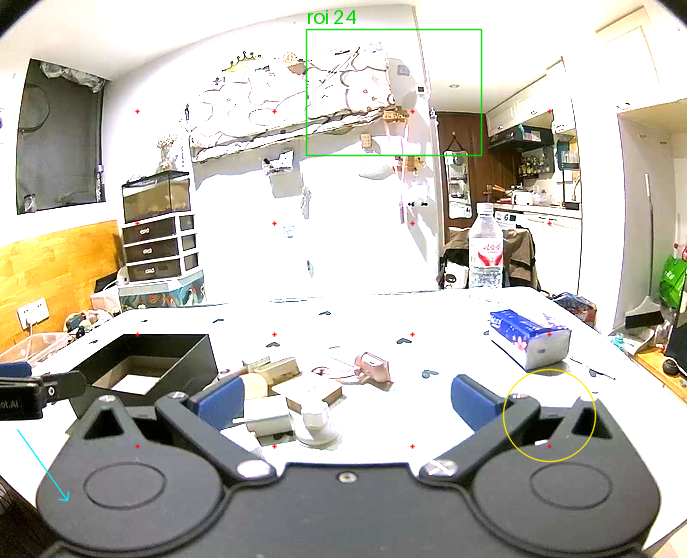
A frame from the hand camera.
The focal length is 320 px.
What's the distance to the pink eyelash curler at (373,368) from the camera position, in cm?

41.1

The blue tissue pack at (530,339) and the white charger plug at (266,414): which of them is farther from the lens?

blue tissue pack

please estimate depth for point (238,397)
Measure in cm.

12.0

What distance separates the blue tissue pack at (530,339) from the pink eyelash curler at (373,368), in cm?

22.5

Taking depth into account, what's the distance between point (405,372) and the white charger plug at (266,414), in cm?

21.5

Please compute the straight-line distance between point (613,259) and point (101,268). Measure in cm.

279.7

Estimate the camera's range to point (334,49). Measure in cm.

114.5

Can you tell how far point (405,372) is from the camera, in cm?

45.2

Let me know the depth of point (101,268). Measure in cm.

132.4

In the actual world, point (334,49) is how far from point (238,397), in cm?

157.3

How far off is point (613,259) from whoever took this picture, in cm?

131.6

